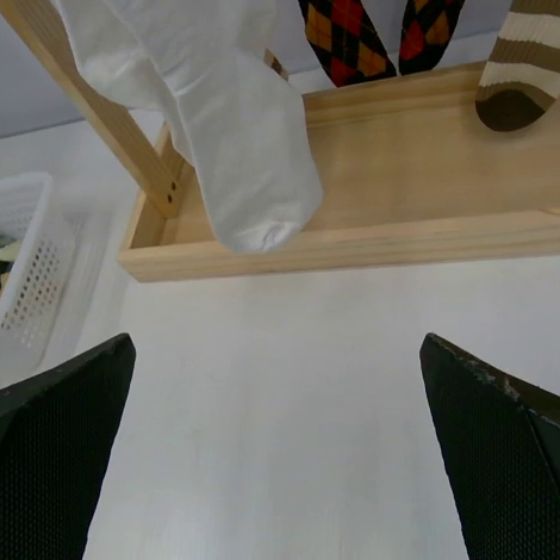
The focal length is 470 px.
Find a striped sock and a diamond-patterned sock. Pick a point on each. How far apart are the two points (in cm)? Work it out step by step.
Striped sock: at (551, 23), depth ≈ 40.4 cm
Diamond-patterned sock: at (341, 35), depth ≈ 52.9 cm
Offset in the image plane ≈ 17.8 cm
Depth offset = 52.9 − 40.4 = 12.5 cm
Straight-line distance = √(offset in the image plane² + depth offset²) = √(17.8² + 12.5²) = 21.8 cm
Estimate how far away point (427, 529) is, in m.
0.354
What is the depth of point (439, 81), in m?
0.544
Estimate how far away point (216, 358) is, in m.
0.489
